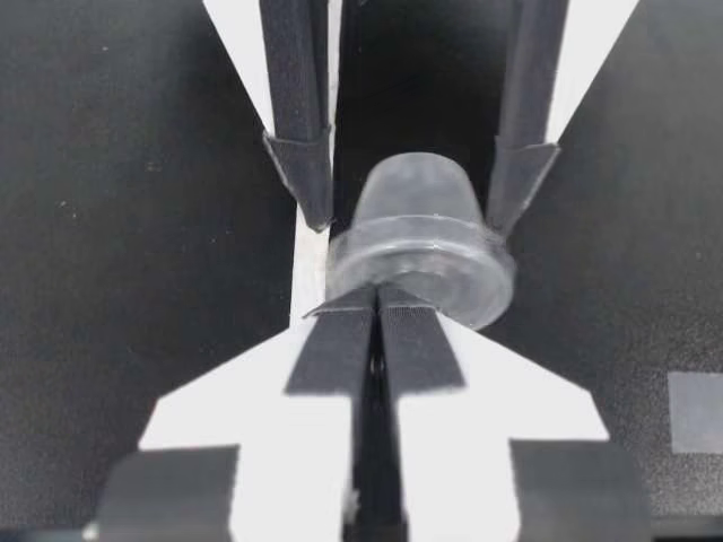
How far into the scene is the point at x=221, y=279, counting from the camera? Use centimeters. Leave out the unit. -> 18.8
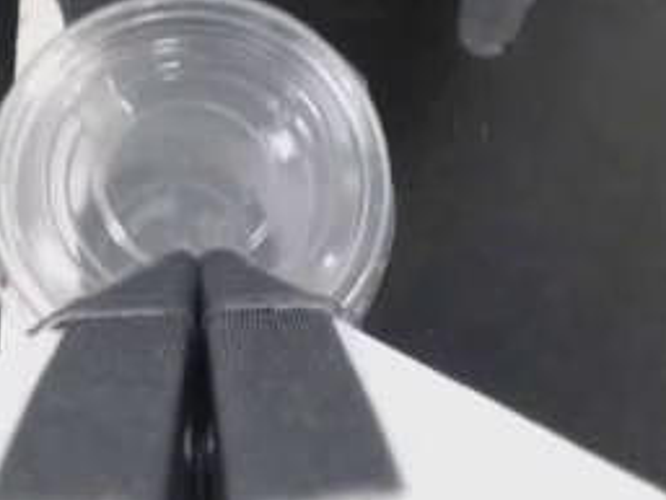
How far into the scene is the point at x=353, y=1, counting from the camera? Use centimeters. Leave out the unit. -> 21.2
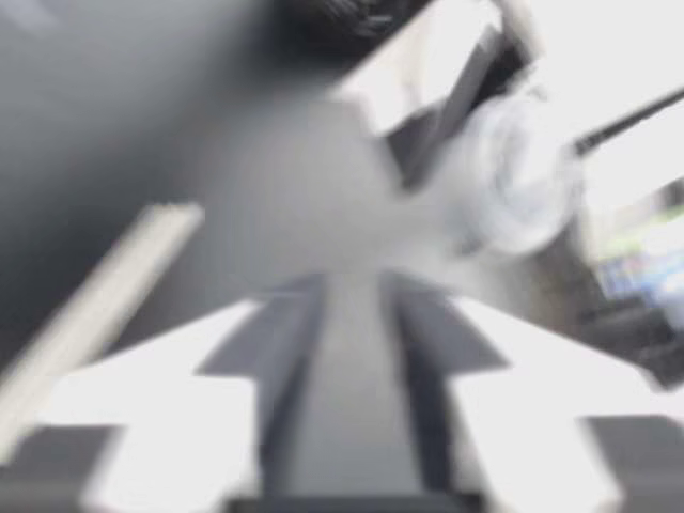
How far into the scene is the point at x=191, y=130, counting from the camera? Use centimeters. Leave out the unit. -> 33.8
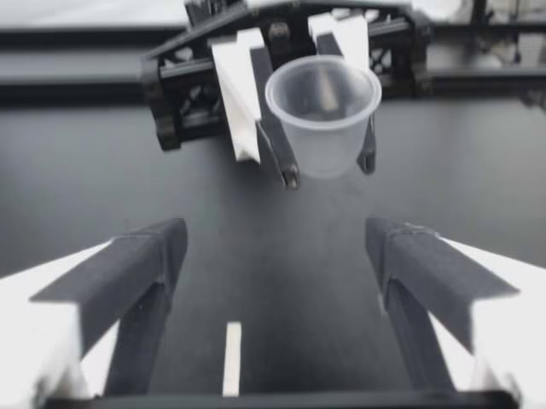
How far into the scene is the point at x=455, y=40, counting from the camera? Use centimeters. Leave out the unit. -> 67.0
